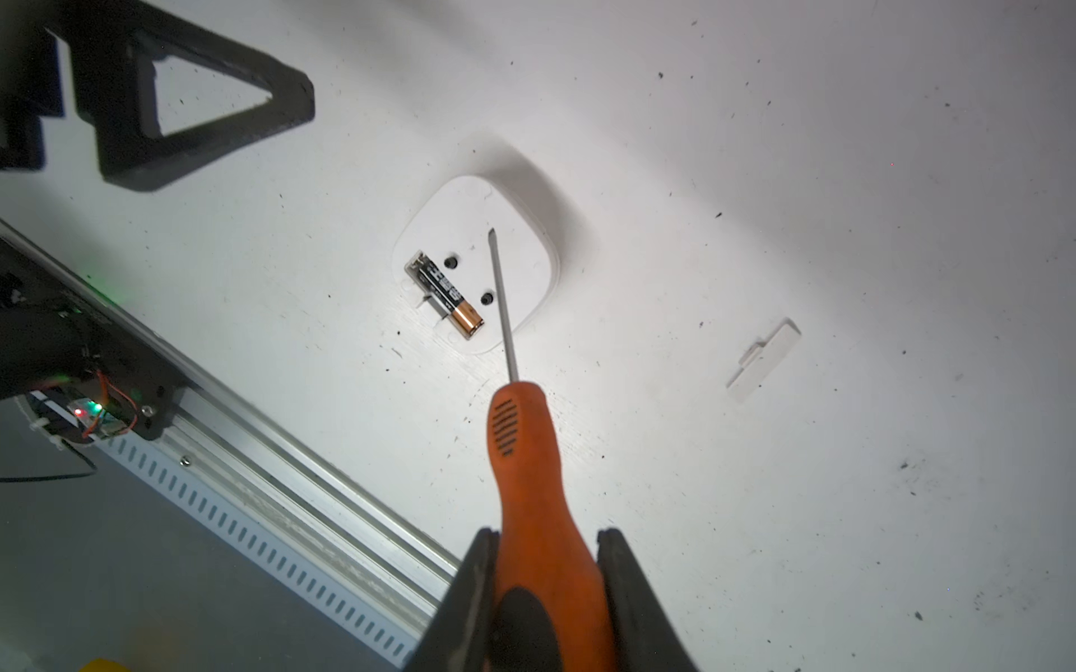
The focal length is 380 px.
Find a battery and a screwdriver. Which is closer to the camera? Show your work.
Battery: pixel (446, 297), depth ≈ 23.5 cm
Screwdriver: pixel (551, 607), depth ≈ 6.0 cm
Comparison: 6.0 < 23.5
Closer to the camera: screwdriver
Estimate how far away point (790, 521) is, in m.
0.276
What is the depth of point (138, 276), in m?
0.310
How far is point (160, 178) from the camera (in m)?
0.152
